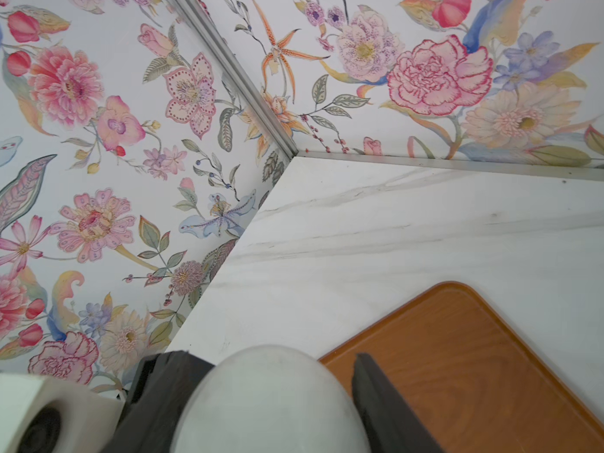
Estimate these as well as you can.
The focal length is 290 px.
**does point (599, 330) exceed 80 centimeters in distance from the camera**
no

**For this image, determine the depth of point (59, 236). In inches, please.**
21.3 inches

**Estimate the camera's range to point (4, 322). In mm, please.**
506 millimeters

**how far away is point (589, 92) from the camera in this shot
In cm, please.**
38.6 centimeters

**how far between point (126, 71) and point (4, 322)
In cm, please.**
52.1 centimeters

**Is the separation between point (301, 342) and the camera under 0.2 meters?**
no

